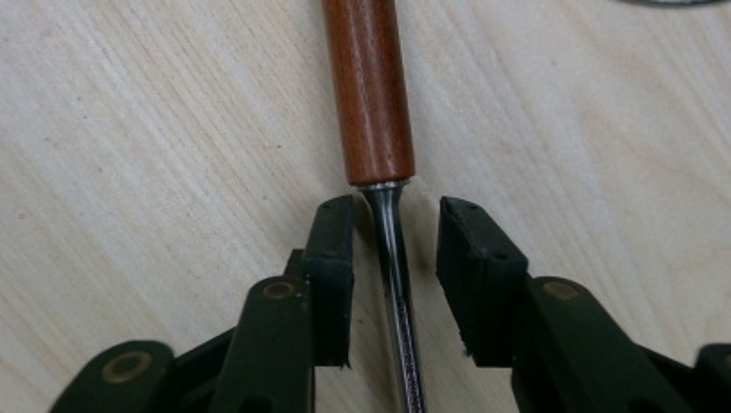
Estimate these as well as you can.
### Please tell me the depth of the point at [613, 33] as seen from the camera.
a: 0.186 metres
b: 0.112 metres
b: 0.112 metres

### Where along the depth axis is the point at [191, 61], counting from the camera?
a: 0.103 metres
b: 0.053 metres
a: 0.103 metres

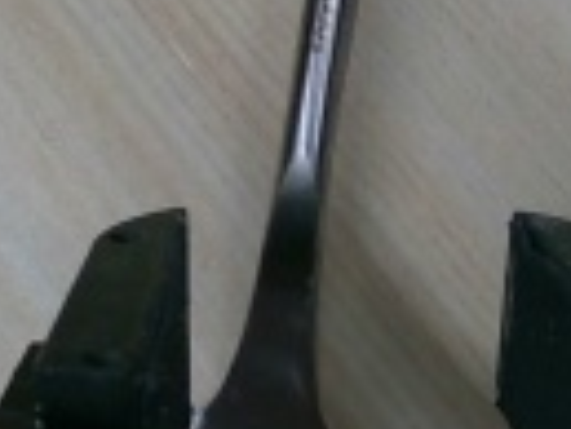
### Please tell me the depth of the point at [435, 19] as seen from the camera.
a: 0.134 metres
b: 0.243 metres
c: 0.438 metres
a: 0.134 metres

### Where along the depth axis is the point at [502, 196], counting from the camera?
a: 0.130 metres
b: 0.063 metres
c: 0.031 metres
a: 0.130 metres

